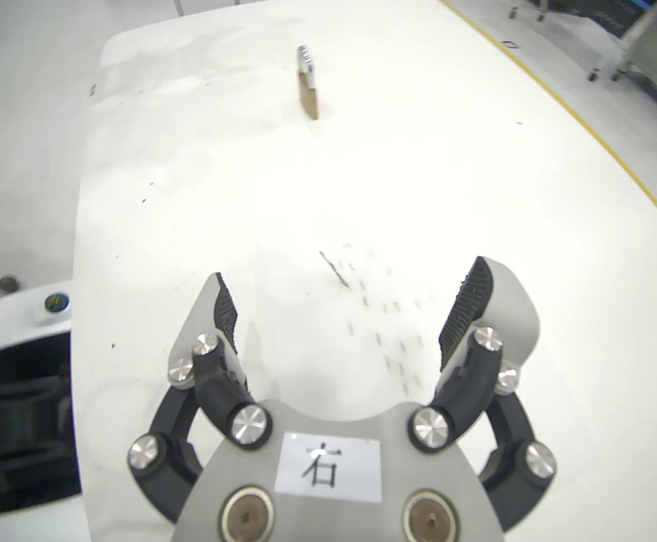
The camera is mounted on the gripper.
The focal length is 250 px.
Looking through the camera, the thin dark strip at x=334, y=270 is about 20.0 cm away.
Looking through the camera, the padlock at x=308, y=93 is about 26.3 cm away.
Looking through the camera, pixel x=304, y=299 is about 19.2 cm away.
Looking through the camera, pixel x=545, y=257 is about 20.4 cm away.
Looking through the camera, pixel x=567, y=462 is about 14.4 cm away.
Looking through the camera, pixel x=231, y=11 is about 40.1 cm away.
